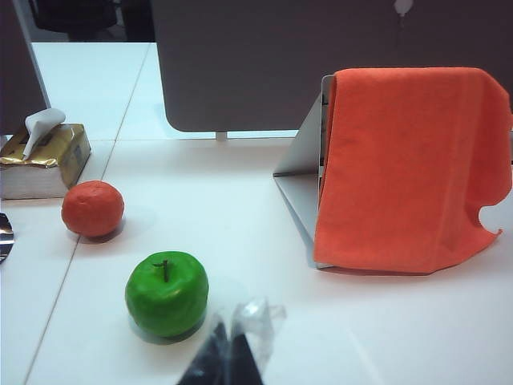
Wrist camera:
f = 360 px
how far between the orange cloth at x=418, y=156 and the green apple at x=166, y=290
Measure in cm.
31.1 centimetres
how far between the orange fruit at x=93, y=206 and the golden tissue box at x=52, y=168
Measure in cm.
13.0 centimetres
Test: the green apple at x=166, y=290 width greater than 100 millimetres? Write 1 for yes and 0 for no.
0
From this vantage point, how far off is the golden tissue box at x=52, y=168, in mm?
525 millimetres
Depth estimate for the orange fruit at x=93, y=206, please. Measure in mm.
450 millimetres
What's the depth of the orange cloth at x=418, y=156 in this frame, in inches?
16.6 inches
